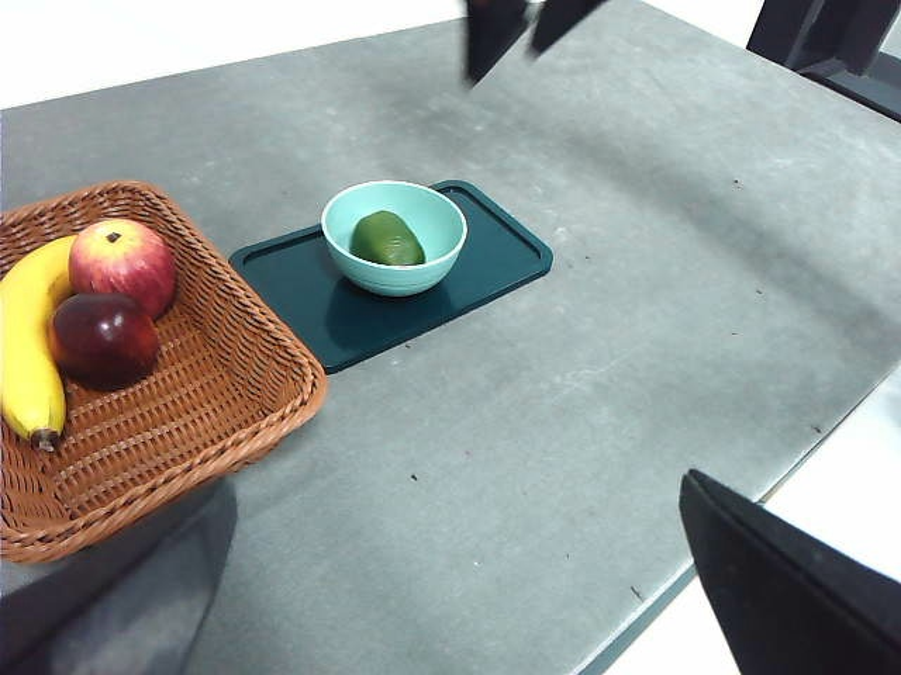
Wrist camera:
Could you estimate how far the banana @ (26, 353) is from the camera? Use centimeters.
41 cm
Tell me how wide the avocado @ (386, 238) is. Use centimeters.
5 cm
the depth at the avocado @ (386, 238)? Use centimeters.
53 cm
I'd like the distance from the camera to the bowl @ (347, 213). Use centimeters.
55 cm
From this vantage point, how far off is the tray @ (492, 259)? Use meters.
0.60 m
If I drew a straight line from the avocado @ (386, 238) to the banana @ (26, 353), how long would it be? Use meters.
0.26 m
